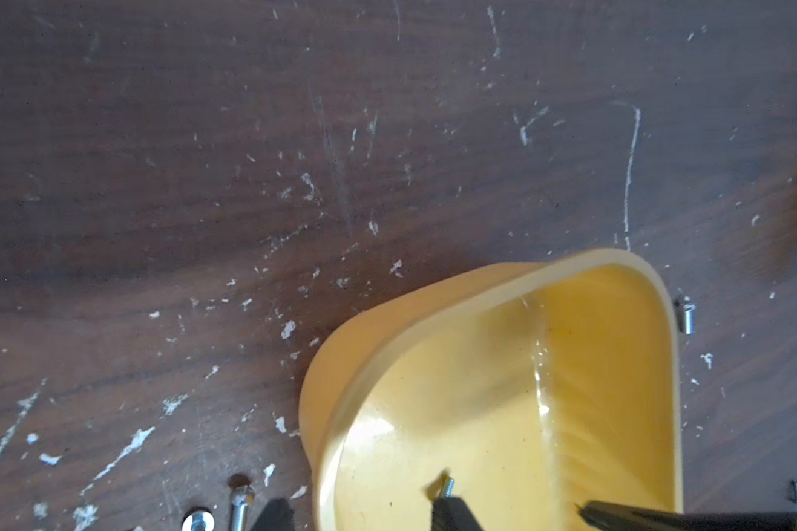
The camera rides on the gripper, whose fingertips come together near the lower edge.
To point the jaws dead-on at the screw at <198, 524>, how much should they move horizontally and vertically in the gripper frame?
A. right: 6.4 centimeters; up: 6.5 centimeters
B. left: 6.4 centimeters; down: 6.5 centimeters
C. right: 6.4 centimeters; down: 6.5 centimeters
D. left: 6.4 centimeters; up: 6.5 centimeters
B

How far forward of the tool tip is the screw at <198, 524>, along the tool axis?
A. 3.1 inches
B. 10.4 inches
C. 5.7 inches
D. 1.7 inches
D

